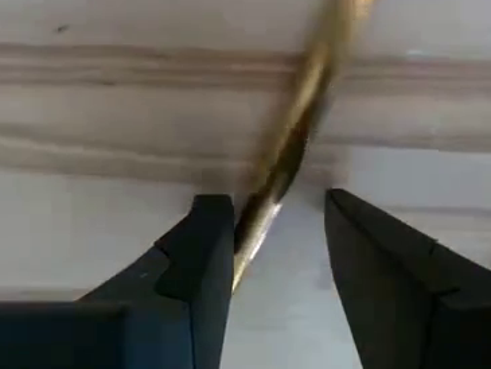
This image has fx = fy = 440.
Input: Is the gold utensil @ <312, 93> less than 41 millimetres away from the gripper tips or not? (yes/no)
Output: yes
